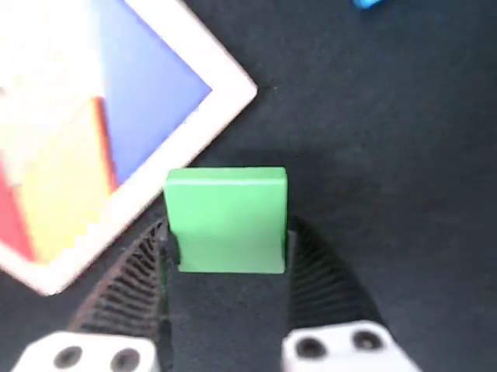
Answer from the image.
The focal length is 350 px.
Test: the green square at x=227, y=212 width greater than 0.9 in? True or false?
True.
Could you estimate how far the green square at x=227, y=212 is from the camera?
About 0.113 m from the camera.
